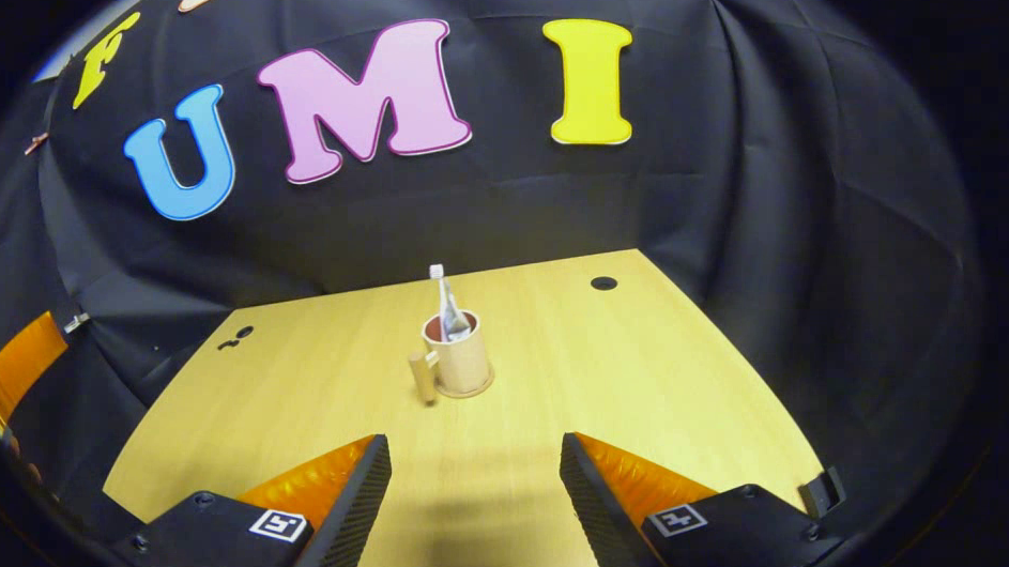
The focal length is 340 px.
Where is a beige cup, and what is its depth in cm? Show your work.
Position in the image: (451, 370)
Edges: (411, 366), (484, 348)
Size in pixels = sqrt((484 - 411)^2 + (366 - 348)^2) = 75 px
Actual size: about 9.6 cm
Depth = focal length * actual size / size in pixels = 340 * 9.6 / 75 = 43.5 cm
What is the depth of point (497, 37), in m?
0.442
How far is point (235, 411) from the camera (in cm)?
46.4
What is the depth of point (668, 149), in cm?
56.9
